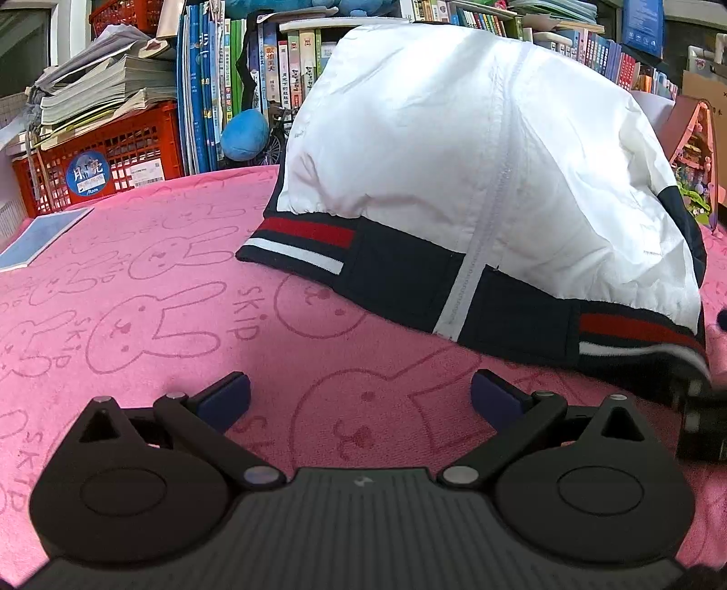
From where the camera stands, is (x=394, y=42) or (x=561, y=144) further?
(x=394, y=42)

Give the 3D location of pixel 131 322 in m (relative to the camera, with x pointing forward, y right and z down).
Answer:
(0.190, -0.156, 0.020)

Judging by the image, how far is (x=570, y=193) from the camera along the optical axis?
16.6 centimetres

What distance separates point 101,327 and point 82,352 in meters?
0.024

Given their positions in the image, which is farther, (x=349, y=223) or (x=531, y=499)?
(x=349, y=223)

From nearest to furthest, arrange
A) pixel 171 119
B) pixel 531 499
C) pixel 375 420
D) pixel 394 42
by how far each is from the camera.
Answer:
pixel 531 499 → pixel 375 420 → pixel 394 42 → pixel 171 119

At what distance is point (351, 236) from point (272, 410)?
0.378 ft

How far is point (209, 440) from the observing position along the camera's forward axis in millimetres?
71

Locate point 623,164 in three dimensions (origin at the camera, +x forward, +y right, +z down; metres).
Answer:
(0.177, 0.186, -0.091)

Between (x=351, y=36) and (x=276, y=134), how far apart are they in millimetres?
273

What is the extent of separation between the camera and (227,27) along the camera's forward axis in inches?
13.87

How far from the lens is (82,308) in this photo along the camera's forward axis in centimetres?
20.1

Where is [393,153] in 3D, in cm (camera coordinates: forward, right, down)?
(18.8, 1.8, -8.2)

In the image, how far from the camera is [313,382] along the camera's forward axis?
0.523ft

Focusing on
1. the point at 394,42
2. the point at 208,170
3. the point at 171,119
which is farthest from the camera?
the point at 208,170

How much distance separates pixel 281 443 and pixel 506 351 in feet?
0.398

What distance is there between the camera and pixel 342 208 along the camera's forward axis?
0.209m

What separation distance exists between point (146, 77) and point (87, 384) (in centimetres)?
43.8

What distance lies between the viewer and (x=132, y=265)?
25.0cm

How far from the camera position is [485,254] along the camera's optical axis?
184mm

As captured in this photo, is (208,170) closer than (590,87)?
No

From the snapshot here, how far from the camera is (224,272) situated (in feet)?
0.778

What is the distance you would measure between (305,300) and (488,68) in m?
0.200
